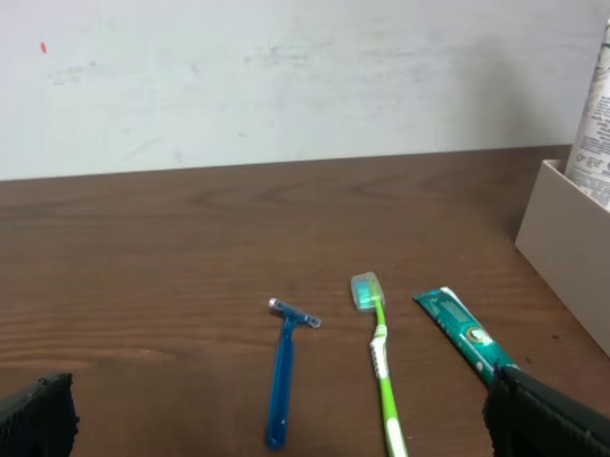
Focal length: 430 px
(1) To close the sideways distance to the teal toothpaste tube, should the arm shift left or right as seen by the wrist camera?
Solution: right
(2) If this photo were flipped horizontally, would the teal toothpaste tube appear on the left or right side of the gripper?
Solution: left
